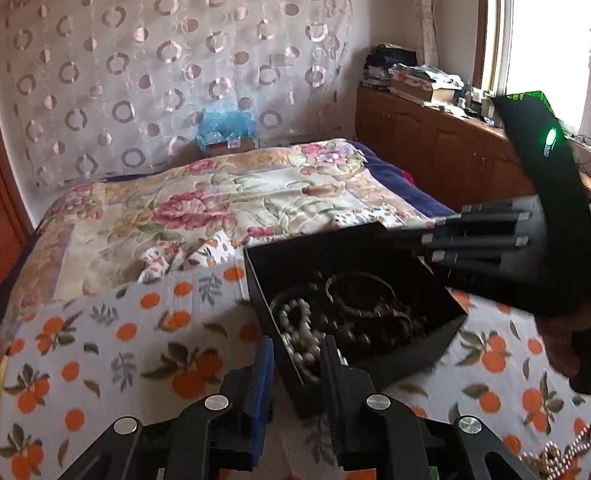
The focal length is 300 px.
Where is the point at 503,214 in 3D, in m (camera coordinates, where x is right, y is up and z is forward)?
(0.143, 0.021, 0.172)

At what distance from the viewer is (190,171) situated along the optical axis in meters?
1.20

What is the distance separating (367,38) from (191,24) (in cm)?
121.9

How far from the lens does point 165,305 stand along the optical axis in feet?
0.85

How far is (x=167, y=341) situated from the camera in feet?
0.74

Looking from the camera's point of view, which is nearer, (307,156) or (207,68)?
(307,156)

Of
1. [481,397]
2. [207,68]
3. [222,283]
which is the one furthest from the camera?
[207,68]

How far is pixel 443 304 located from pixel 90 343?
0.30 meters

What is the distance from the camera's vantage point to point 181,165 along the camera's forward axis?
1870 mm

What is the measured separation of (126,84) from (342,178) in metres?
1.42

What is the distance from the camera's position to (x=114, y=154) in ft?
5.37

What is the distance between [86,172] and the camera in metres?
1.60

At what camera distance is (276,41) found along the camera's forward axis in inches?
64.35

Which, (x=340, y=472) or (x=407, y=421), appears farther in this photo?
(x=340, y=472)

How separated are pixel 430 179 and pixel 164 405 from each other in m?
1.75

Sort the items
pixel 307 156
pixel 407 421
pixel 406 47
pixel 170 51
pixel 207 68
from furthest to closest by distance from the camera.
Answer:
pixel 406 47 → pixel 207 68 → pixel 170 51 → pixel 307 156 → pixel 407 421

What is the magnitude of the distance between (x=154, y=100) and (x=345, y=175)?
4.210 ft

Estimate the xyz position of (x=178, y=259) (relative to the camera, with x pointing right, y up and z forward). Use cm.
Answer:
(-27.7, -4.3, 67.8)

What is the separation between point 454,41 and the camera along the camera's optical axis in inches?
58.49

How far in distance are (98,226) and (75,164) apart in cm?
107.1

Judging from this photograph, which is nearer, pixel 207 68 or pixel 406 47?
pixel 207 68

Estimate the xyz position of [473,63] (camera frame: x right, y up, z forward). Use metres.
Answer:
(1.118, 1.164, 1.440)

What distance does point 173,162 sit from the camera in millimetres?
1841
